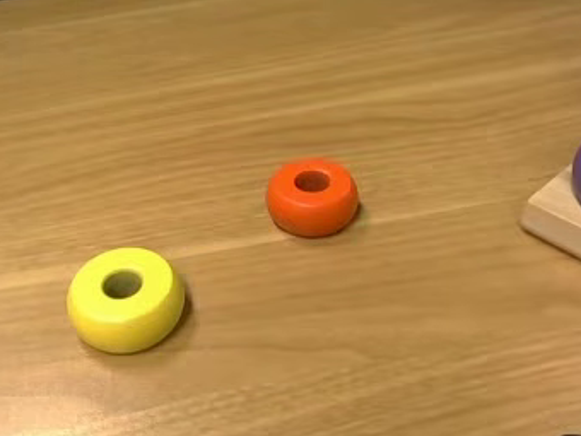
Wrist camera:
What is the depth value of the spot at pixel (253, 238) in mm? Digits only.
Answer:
320
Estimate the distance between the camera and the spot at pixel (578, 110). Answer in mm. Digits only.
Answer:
401
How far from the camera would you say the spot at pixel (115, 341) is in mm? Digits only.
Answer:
258
